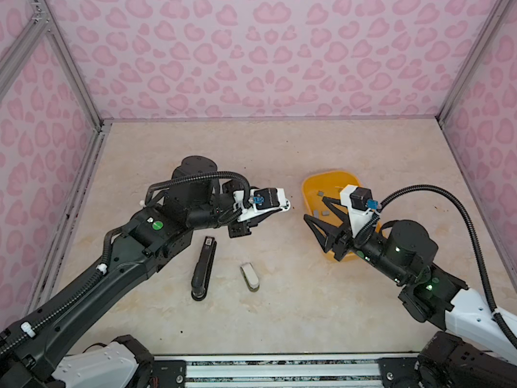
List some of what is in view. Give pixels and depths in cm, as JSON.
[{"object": "black long stapler", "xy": [203, 267], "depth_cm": 86.8}, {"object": "aluminium frame left diagonal", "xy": [39, 23], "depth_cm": 91.5}]
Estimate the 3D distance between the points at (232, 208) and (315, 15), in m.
0.637
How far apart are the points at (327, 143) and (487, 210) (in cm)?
50.2
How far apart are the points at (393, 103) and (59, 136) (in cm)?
106.6
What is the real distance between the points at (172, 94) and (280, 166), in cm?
42.7
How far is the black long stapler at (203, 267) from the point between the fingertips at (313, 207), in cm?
32.0
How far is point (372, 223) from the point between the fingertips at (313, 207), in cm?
14.7
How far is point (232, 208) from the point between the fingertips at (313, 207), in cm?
20.0
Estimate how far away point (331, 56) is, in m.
1.087
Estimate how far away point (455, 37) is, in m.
1.040
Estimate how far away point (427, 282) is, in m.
0.589
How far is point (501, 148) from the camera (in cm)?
101.0
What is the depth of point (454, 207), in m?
0.591
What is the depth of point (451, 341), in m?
0.662
